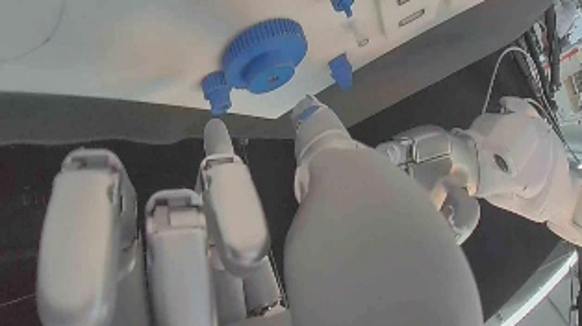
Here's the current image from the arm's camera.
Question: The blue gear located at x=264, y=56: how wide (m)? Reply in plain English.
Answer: Maybe 0.056m.

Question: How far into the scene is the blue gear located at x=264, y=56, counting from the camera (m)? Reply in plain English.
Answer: About 0.150m from the camera.

